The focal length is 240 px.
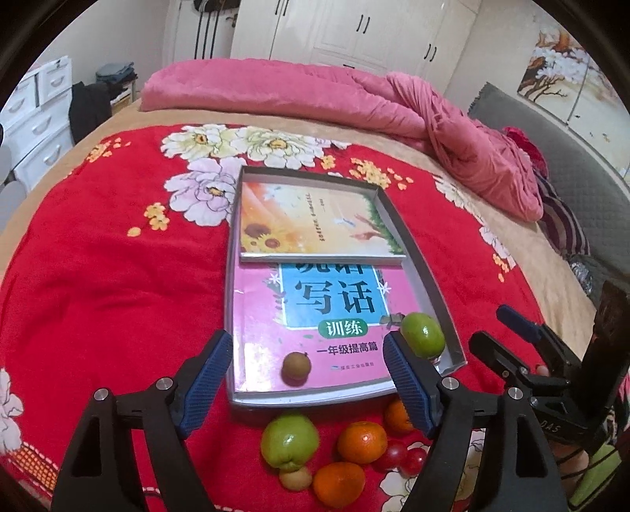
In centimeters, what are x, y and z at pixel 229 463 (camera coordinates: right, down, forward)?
(-6.1, 14.7, 13.3)

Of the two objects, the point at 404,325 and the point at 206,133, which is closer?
the point at 404,325

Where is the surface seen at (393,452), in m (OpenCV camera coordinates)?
(0.071, 0.155, 0.155)

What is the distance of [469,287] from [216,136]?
50.8cm

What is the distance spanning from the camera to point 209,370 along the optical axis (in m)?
0.088

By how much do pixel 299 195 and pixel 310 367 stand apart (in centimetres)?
23.6

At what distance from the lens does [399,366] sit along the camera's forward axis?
0.093m

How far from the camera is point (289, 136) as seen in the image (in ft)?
1.474

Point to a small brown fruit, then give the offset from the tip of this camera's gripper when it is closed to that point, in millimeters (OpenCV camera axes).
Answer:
(295, 367), offset (-11, 40, 45)

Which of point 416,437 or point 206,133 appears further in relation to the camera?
point 206,133

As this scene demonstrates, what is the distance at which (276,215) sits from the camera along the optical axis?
293 millimetres

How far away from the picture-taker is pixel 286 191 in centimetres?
33.0

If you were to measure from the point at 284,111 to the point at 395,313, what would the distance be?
0.595 metres

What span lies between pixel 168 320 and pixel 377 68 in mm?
2809

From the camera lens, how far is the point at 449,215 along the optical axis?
41.3 cm

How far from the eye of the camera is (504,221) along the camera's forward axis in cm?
55.3

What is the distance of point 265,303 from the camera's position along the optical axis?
226mm

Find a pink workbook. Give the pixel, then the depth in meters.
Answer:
(256, 315), 0.216 meters

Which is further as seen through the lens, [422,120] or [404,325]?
[422,120]

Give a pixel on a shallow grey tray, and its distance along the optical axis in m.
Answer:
(427, 275), 0.275 m

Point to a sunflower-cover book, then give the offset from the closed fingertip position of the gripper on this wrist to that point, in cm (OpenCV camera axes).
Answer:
(315,224), offset (0.6, -9.1, 17.0)
